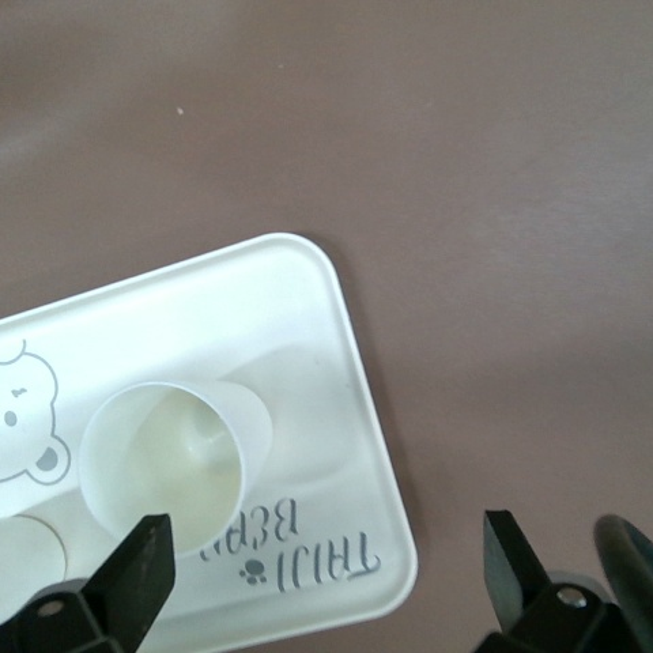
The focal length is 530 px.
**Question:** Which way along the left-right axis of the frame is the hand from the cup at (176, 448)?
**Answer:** Right.

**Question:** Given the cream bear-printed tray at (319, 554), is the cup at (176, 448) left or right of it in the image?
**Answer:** Left.

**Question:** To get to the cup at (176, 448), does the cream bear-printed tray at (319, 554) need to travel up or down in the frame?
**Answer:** Up.

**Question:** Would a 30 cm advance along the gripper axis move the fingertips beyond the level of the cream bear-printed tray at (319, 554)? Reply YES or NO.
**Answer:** YES.

